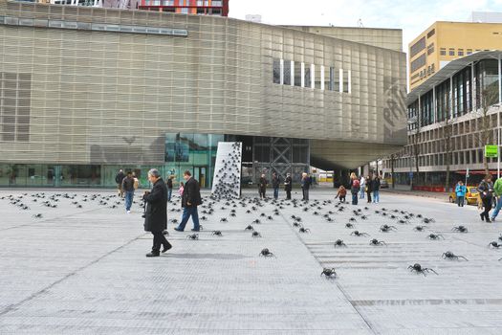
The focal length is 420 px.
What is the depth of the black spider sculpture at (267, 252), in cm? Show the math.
Opposite edges: (259, 254), (274, 254)
Actual span: about 26.9 cm
Apparent span = 274 - 259 = 15 px
Depth = focal length * actual span / apparent span = 420 * 26.9 / 15 = 753.2 cm
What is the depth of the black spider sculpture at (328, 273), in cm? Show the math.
Opposite edges: (320, 273), (336, 273)
Actual span: about 23.1 cm
Apparent span = 336 - 320 = 16 px
Depth = focal length * actual span / apparent span = 420 * 23.1 / 16 = 606.4 cm
